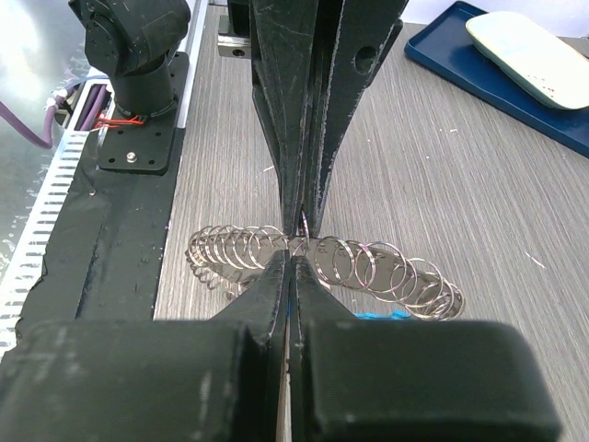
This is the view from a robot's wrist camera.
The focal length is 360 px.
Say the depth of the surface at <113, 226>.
The camera is 33.6 centimeters from the surface at <113, 226>.
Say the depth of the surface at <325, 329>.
The camera is 3.4 centimeters from the surface at <325, 329>.
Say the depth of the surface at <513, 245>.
The camera is 37.5 centimeters from the surface at <513, 245>.
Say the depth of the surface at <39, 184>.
The camera is 35.1 centimeters from the surface at <39, 184>.
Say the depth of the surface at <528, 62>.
The camera is 53.7 centimeters from the surface at <528, 62>.
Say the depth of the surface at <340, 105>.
The camera is 13.3 centimeters from the surface at <340, 105>.
